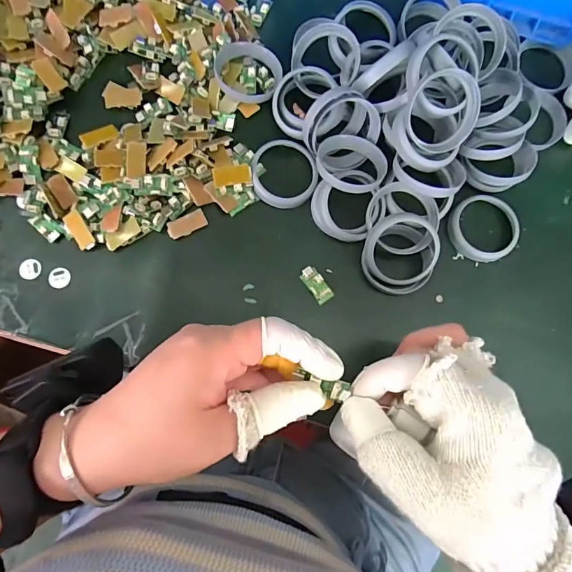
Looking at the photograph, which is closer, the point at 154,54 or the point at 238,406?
the point at 238,406

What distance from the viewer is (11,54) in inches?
14.08

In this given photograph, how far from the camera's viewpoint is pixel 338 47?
35.8cm

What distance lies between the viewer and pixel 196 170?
1.092 ft

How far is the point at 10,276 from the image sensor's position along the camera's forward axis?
32.6 centimetres

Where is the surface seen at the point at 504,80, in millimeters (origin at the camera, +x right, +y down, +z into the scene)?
(196, -184, 355)

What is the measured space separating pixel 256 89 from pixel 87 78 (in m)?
0.160

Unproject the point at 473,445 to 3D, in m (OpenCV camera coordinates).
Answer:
(0.089, 0.076, 0.189)

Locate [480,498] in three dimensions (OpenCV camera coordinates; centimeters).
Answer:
(9.0, 9.8, 18.4)

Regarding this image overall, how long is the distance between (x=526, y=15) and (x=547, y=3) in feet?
0.060

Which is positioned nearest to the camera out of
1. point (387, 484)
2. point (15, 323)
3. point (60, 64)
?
point (387, 484)

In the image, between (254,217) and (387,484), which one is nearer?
(387,484)

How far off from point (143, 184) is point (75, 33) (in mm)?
168

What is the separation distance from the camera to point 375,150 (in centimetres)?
33.8

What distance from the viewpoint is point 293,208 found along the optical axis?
347 mm

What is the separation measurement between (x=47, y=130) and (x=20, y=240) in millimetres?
101

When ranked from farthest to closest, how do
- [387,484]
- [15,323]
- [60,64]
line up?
1. [60,64]
2. [15,323]
3. [387,484]

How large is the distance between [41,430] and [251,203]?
223mm

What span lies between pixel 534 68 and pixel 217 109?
323 millimetres

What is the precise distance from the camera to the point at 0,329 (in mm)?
322

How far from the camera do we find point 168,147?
0.336m

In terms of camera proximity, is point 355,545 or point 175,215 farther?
point 355,545

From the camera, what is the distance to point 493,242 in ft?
1.137
